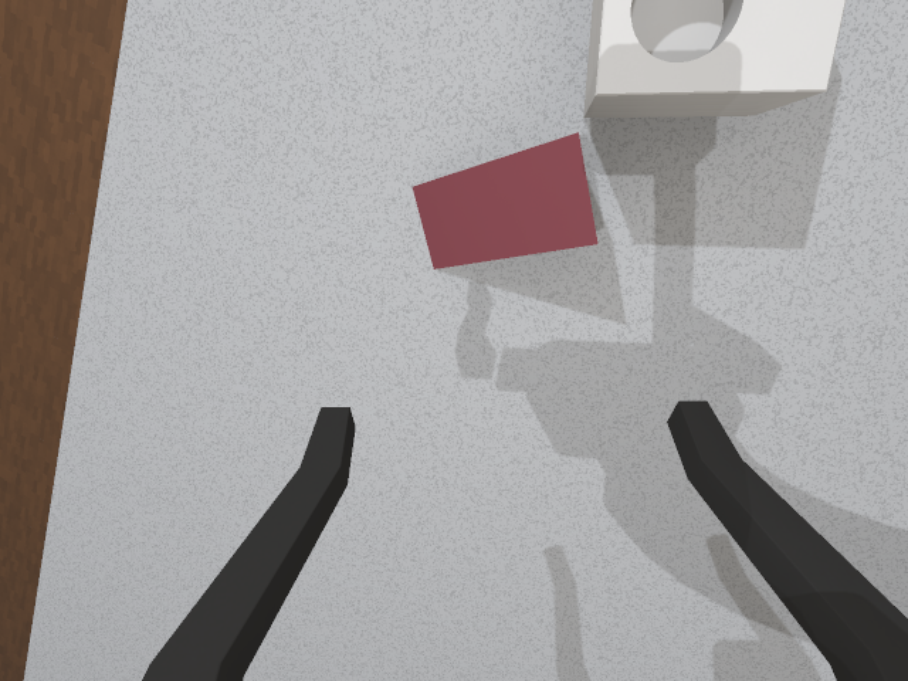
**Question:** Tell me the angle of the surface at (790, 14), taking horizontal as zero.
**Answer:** 0°

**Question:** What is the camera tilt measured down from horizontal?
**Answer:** 70°

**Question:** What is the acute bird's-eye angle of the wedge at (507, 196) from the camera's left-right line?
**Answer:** 14°

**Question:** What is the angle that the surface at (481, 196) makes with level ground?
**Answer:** 30°

